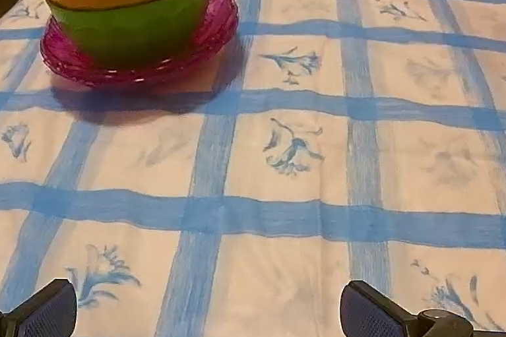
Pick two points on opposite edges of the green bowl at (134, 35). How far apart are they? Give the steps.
True size ~ 11.4 cm
Edges: (70, 39), (203, 12)
Size in pixels = sqrt((203 - 70)**2 + (39 - 12)**2) = 136 px
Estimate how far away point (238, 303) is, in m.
0.282
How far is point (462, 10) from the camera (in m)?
0.493
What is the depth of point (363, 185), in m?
0.333
